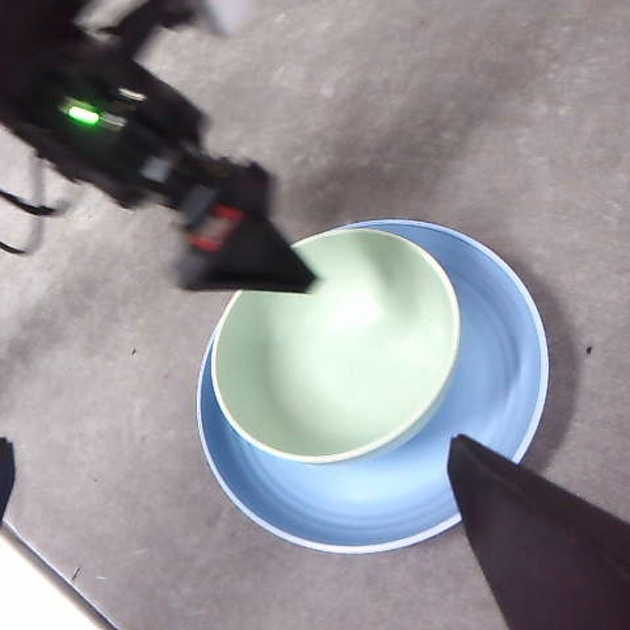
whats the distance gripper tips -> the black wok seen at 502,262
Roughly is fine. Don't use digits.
no black wok visible
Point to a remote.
not in frame
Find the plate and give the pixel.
500,381
